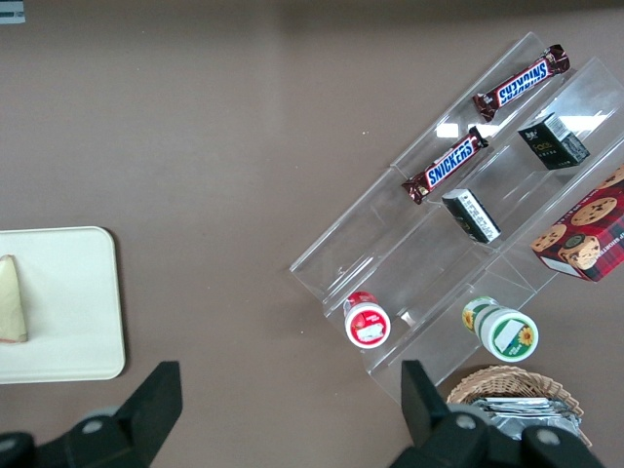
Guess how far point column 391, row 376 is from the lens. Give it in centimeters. 59.0
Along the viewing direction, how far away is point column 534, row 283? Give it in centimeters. 54.8
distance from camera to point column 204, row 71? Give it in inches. 23.5
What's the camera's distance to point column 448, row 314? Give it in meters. 0.563
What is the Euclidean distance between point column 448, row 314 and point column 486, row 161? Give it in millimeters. 231
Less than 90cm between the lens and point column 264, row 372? Yes
